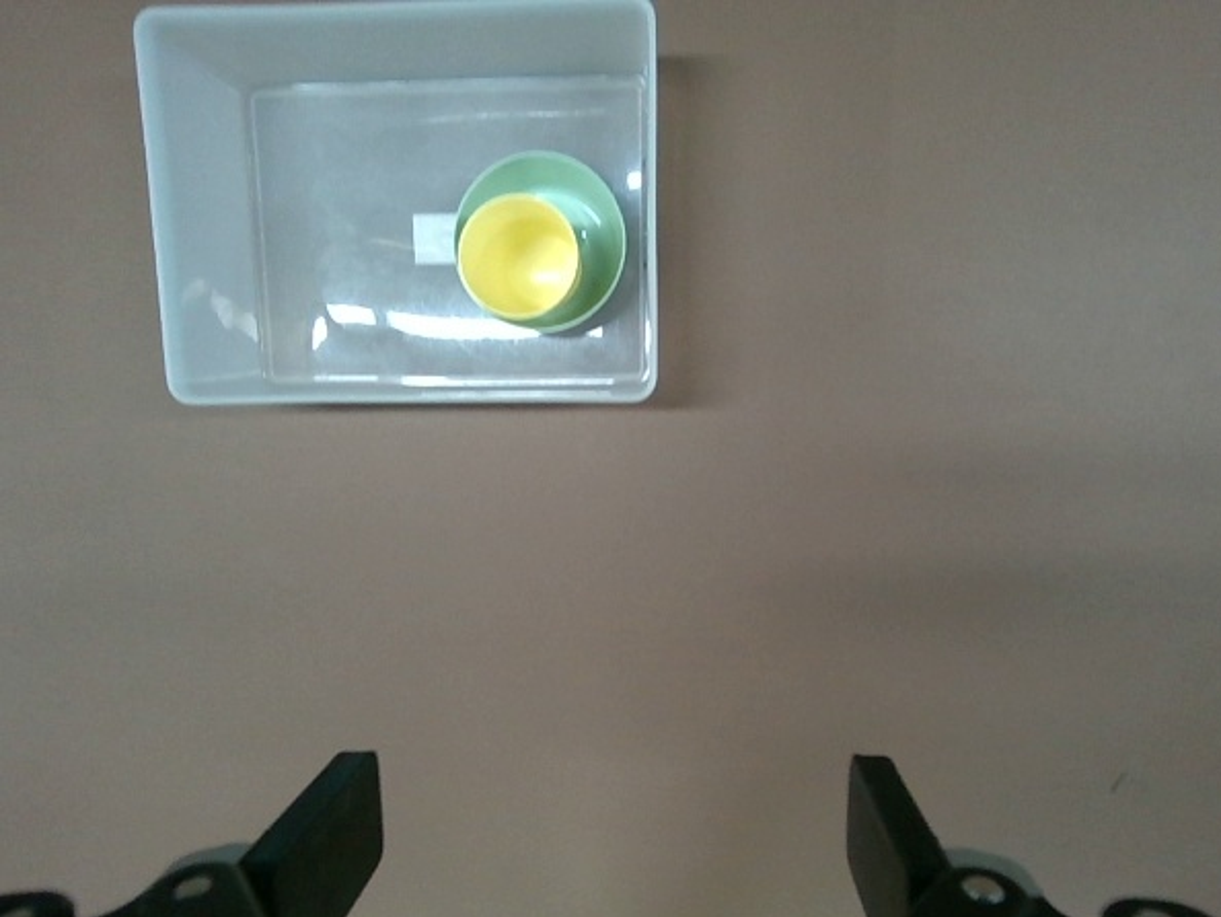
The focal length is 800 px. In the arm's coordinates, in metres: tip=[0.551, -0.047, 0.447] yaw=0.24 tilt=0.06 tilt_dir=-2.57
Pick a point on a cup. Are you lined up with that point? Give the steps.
Cup: at (541, 227)
Going straight down, the gripper lands at: (682, 521)
Offset right in the image ≈ -0.085 m
Offset up in the image ≈ 0.203 m
Image right, in the arm's axes = (cos(yaw), sin(yaw)) = (cos(0.24), sin(0.24)) = (0.971, 0.238)
Image up, in the arm's axes = (-sin(yaw), cos(yaw)) = (-0.238, 0.971)
Move = offset right · image right + offset up · image up = -0.085 · (0.971, 0.238) + 0.203 · (-0.238, 0.971) = (-0.131, 0.177) m
Goal = tip + move = (0.551, -0.047) + (-0.131, 0.177) = (0.420, 0.130) m
Length of the move = √((-0.131)² + 0.177²) = 0.220 m
Lined up (within 0.02 m)? 0.220 ≥ 0.02, so no
